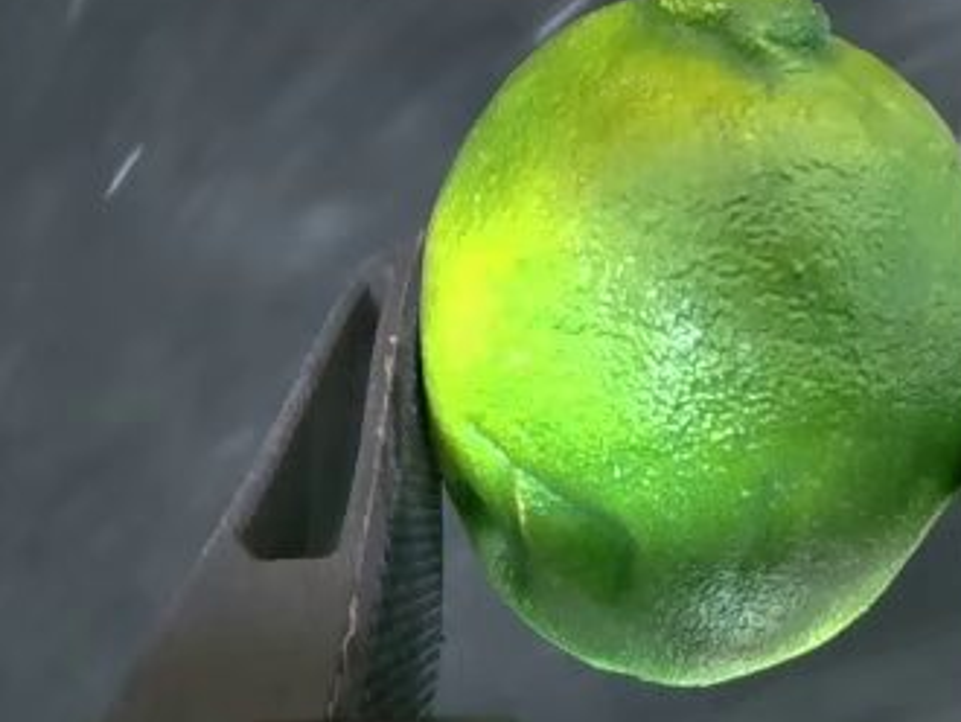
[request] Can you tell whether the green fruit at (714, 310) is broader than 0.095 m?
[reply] nope
